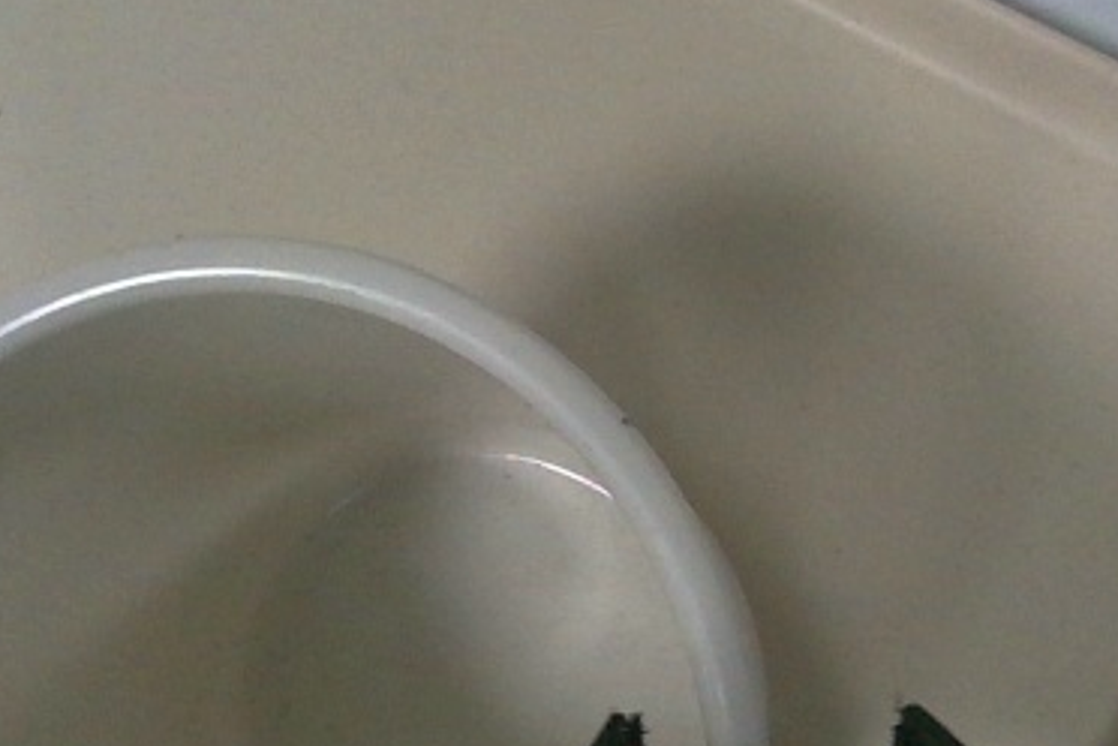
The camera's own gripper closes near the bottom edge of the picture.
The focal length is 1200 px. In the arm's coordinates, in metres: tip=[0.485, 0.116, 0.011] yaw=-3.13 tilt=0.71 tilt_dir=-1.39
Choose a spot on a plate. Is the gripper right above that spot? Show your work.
Plate: at (948, 245)
Spot straight below the gripper: (712, 735)
Gap right in the image ≈ 0.031 m
Gap up in the image ≈ 0.070 m
Image right, in the arm's axes = (cos(yaw), sin(yaw)) = (cos(-3.13), sin(-3.13)) = (-1.000, -0.012)
Image up, in the arm's axes = (-sin(yaw), cos(yaw)) = (0.012, -1.000)
Move = gap right × image right + gap up × image up = 0.031 × (-1.000, -0.012) + 0.070 × (0.012, -1.000) = (-0.030, -0.070) m
Target = tip + move = (0.485, 0.116) + (-0.030, -0.070) = (0.455, 0.046) m
Length of the move = √((-0.030)² + (-0.070)²) = 0.076 m
Lined up (within 0.02 m)? 0.076 ≥ 0.02, so no
